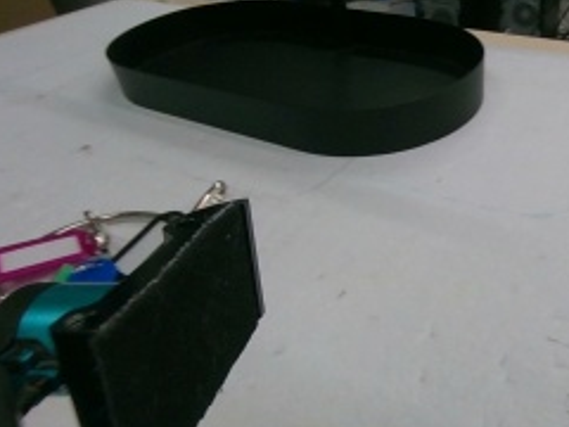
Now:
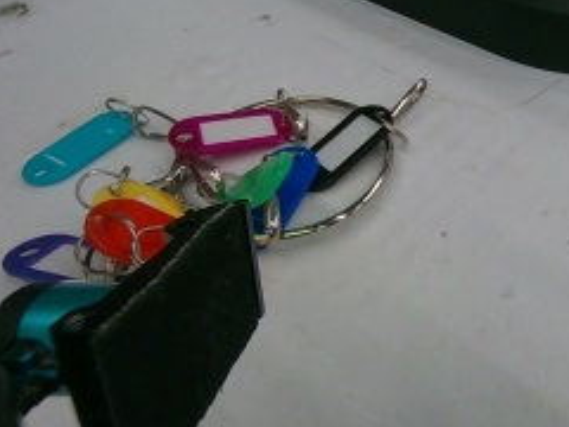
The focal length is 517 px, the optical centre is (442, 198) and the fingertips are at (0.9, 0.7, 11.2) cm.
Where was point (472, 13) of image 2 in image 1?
[270, 118]
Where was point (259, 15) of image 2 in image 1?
[79, 146]
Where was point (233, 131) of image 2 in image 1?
[35, 256]
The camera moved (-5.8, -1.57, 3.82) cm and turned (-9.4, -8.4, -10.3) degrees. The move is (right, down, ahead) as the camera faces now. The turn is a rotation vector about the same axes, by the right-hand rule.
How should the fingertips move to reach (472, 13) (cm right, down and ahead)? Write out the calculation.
In image 1: (270, 118)
Lens distortion: small
Corrected for the turn = (270, 118) rotated by (9.4, 8.4, 10.3) degrees = (370, 9)
Parallax in x = 370 − 472 = -102 px
Pixels from centre = 370 − 442 = -72 px
Depth = (focal length × move right − pixels from centre × move ahead) / parallax = (517 × (-5.8) − (-72) × 3.82) / (-102) = (-2998.6 − (-275.04)) / (-102) = -2723.56 / (-102) = 26.7 cm
Right of the camera = (x − centre x) × depth / focal length = (472 − 442) × 26.7 / 517 = 1.5 cm
Down from the camera = (y − centre y) × depth / focal length = (13 − 198) × 26.7 / 517 = -9.6 cm
Offset = (right, down, depth) − fingertips = (1.5, -9.6, 26.7) − (0.9, 0.7, 11.2) = (0.6, -10.3, 15.5) cm
Between the fingers? no
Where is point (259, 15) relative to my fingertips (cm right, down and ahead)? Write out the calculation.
In image 1: (79, 146)
Lens distortion: small
Corrected for the turn = (79, 146) rotated by (9.4, 8.4, 10.3) degrees = (192, 11)
Parallax in x = 192 − 259 = -67 px
Pixels from centre = 192 − 442 = -250 px
Depth = (focal length × move right − pixels from centre × move ahead) / parallax = (517 × (-5.8) − (-250) × 3.82) / (-67) = (-2998.6 − (-955)) / (-67) = -2043.6 / (-67) = 30.5 cm
Right of the camera = (x − centre x) × depth / focal length = (259 − 442) × 30.5 / 517 = -10.8 cm
Down from the camera = (y − centre y) × depth / focal length = (15 − 198) × 30.5 / 517 = -10.8 cm
Offset = (right, down, depth) − fingertips = (-10.8, -10.8, 30.5) − (0.9, 0.7, 11.2) = (-11.7, -11.5, 19.3) cm
Between the fingers? no
